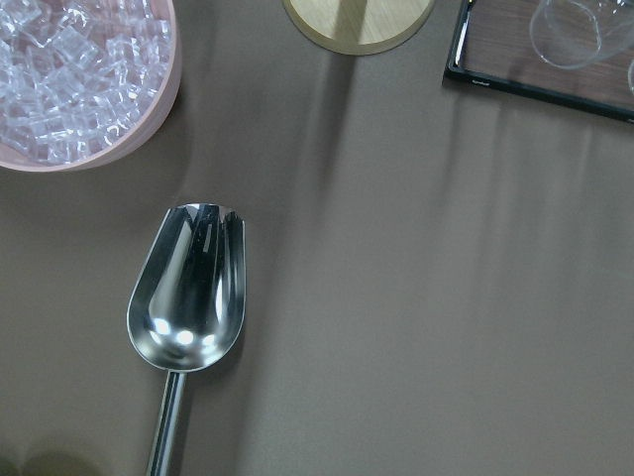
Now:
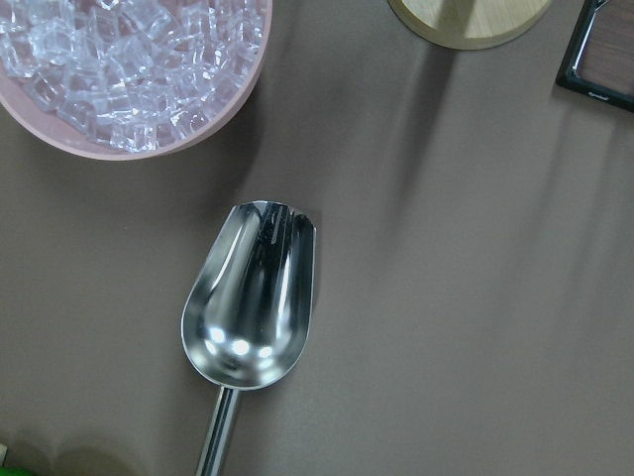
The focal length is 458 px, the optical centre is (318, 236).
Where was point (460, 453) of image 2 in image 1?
[400, 417]
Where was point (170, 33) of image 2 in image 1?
[98, 62]
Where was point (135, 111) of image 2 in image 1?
[70, 131]
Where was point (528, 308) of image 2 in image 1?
[445, 276]
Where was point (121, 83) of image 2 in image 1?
[55, 107]
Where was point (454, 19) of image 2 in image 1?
[348, 30]
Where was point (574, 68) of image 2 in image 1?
[455, 61]
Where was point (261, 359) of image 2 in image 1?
[204, 346]
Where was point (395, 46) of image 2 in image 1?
[302, 57]
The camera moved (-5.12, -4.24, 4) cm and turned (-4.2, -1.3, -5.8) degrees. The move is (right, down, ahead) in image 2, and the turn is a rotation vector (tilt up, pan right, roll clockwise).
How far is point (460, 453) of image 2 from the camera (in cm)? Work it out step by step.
Same point in image 1: (400, 417)
Lens distortion: small
With the camera's turn undone = (400, 417) rotated by (4.2, 1.3, 5.8) degrees = (392, 387)
Shift in x = 392 - 460 = -68 px
Pixels from centre = 392 - 318 = 74 px
Depth = (focal length * move right - pixels from centre * move ahead) / shift = (458 * (-5.12) - 74 * 4) / (-68) = (-2344.96 - 296) / (-68) = -2640.96 / (-68) = 38.8 cm
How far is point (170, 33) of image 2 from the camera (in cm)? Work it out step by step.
Same point in image 1: (98, 62)
Lens distortion: small
With the camera's turn undone = (98, 62) rotated by (4.2, 1.3, 5.8) degrees = (124, 3)
Shift in x = 124 - 170 = -46 px
Pixels from centre = 124 - 318 = -194 px
Depth = (focal length * move right - pixels from centre * move ahead) / shift = (458 * (-5.12) - (-194) * 4) / (-46) = (-2344.96 - (-776)) / (-46) = -1568.96 / (-46) = 34.1 cm
